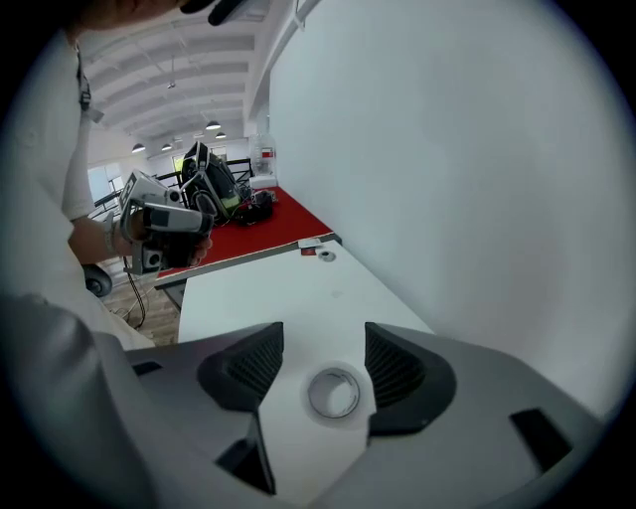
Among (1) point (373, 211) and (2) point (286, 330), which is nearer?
(2) point (286, 330)

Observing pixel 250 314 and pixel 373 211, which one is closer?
pixel 250 314

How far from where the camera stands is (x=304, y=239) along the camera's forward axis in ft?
2.282

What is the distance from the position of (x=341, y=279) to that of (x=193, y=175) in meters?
0.890

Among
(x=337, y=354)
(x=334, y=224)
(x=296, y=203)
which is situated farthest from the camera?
(x=296, y=203)

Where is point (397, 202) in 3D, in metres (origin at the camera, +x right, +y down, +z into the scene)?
(0.225, -0.138, 0.395)

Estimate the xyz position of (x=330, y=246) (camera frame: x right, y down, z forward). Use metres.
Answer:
(0.049, -0.017, 0.650)

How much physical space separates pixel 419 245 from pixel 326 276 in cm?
29.7

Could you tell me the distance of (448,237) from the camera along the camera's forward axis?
0.921ft

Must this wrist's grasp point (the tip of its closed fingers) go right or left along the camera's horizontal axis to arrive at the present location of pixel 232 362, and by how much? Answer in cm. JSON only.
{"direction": "left", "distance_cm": 2.8}

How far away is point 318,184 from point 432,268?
0.697 metres

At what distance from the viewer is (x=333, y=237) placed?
2.379 ft

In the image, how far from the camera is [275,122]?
50.90 inches

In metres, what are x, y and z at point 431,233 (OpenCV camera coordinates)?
(0.278, -0.042, 0.319)

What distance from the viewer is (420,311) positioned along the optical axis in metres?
0.376

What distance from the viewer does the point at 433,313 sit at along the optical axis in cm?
33.7

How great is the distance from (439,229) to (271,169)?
5.960ft

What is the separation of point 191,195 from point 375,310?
99.8 centimetres

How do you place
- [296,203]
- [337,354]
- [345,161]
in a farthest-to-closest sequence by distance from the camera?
1. [296,203]
2. [345,161]
3. [337,354]

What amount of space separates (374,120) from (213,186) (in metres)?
0.817

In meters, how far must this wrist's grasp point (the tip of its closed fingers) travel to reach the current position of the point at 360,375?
0.227

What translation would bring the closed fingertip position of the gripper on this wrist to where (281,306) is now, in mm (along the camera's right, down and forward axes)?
(-94, 101, 279)

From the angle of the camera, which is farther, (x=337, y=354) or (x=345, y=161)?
(x=345, y=161)

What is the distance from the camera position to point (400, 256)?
421 mm

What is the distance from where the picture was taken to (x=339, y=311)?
1.244 feet

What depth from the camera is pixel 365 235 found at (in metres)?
0.552

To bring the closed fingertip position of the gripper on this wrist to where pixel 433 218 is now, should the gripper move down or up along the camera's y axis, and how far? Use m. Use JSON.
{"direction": "up", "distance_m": 0.130}
